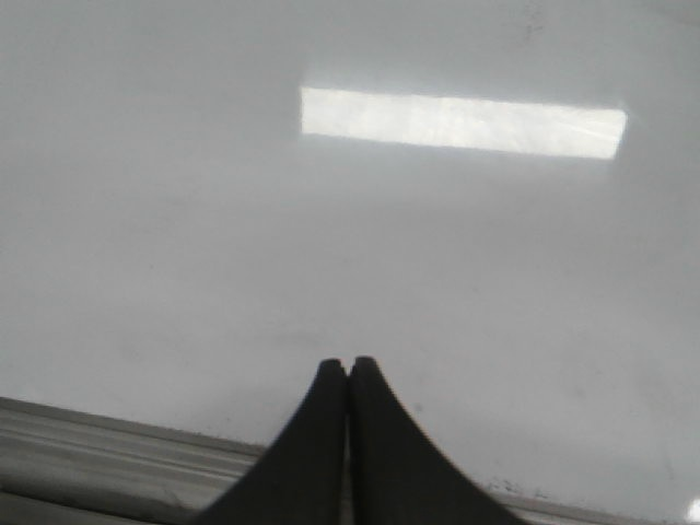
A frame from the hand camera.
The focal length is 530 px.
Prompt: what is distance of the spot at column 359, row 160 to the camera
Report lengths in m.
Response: Estimated at 0.18 m.

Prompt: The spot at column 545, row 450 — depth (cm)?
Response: It's roughly 16 cm from the lens.

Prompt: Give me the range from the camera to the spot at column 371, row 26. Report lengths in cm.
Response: About 18 cm from the camera.

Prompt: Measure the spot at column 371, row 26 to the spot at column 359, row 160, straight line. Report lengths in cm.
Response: Looks like 5 cm.

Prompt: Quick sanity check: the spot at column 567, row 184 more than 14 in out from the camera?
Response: No.

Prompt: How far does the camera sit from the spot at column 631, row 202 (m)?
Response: 0.17 m, roughly.

